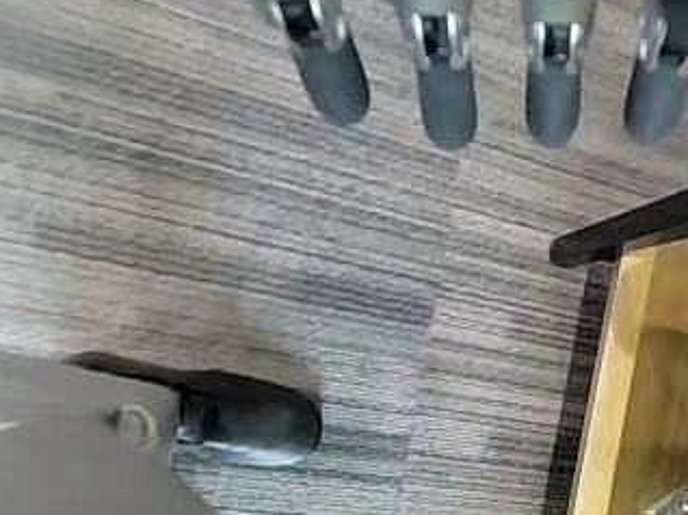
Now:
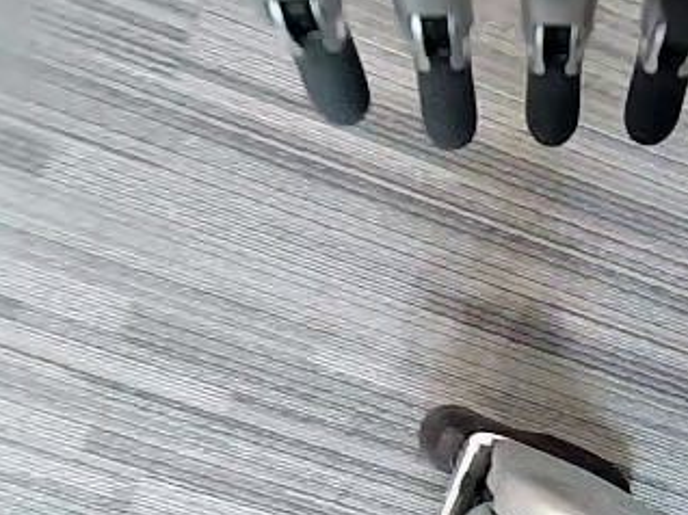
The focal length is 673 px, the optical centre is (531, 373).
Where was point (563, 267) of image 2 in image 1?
[206, 184]
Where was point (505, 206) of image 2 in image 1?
[122, 117]
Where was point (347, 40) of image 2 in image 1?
on the gripper
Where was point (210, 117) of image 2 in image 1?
out of view
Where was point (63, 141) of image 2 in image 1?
out of view
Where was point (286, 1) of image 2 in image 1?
on the gripper
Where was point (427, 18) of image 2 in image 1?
on the gripper
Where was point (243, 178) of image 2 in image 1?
out of view
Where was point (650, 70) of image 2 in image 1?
on the gripper
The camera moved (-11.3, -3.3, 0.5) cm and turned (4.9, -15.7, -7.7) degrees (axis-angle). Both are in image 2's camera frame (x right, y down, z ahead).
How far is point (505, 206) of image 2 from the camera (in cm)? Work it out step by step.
Same point in image 1: (122, 117)
Lens distortion: small
With the camera's turn undone = (122, 117) rotated by (-4.9, 15.7, 7.7) degrees = (378, 170)
Parallax in x = 378 - 505 = -127 px
Pixels from centre = 378 - 531 = -153 px
Depth = (focal length * move right - pixels from centre * move ahead) / parallax = (673 * (-11.3) - (-153) * 0.5) / (-127) = (-7604.9 - (-76.5)) / (-127) = -7528.4 / (-127) = 59.3 cm
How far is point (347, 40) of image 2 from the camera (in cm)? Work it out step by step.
Same point in image 1: it moves with the camera, so can't triangulate
Estimated depth ≈ 14.1 cm
